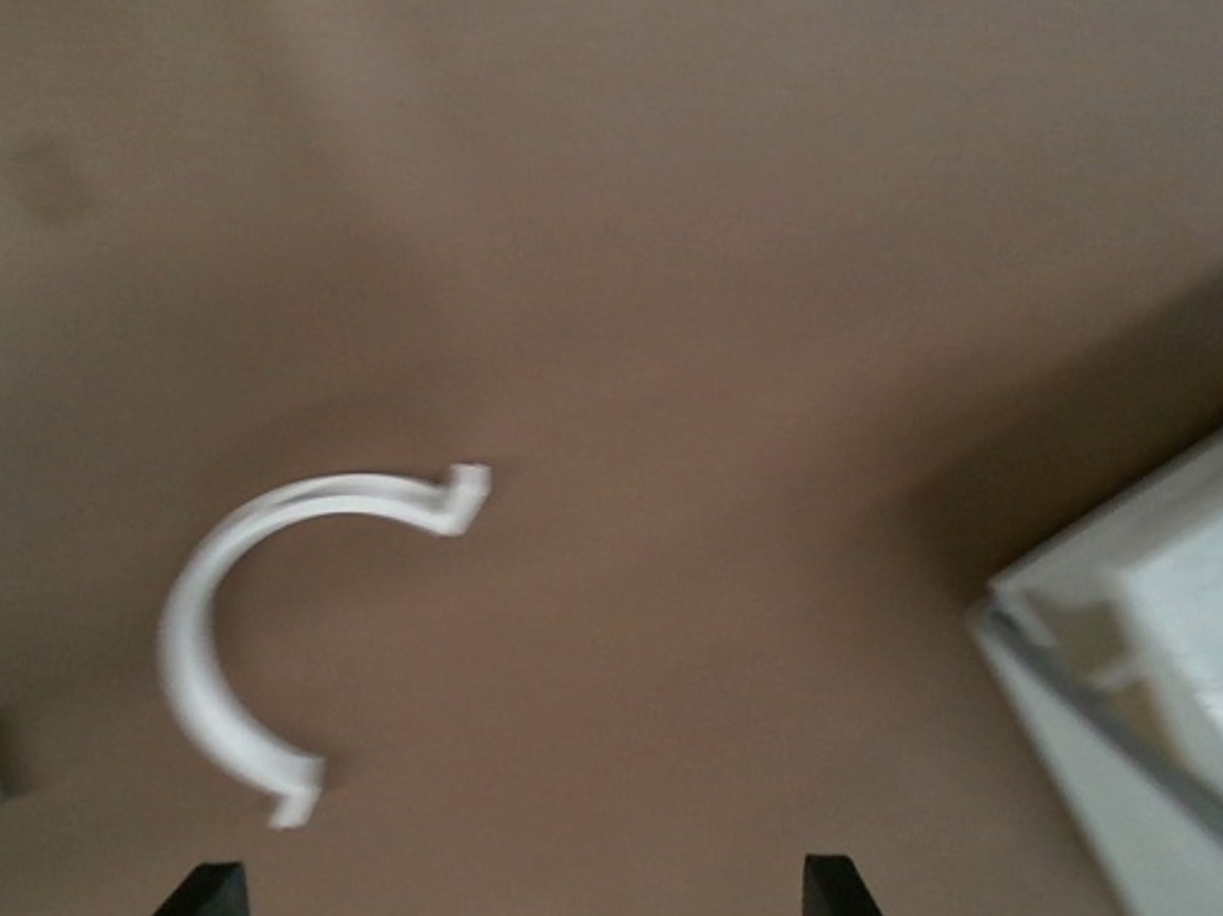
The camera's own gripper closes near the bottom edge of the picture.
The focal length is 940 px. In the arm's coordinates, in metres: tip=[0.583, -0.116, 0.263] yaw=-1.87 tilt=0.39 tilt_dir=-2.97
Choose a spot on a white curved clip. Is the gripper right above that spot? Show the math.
White curved clip: at (213, 719)
Going straight down, the gripper lands at: (449, 410)
Offset right in the image ≈ -0.119 m
Offset up in the image ≈ -0.134 m
Image right, in the arm's axes = (cos(yaw), sin(yaw)) = (cos(-1.87), sin(-1.87)) = (-0.295, -0.956)
Image up, in the arm's axes = (-sin(yaw), cos(yaw)) = (0.956, -0.295)
Move = offset right × image right + offset up × image up = -0.119 × (-0.295, -0.956) + (-0.134) × (0.956, -0.295) = (-0.093, 0.153) m
Goal = tip + move = (0.583, -0.116) + (-0.093, 0.153) = (0.490, 0.037) m
Length of the move = √((-0.093)² + 0.153²) = 0.179 m
Lined up (within 0.02 m)? 0.179 ≥ 0.02, so no
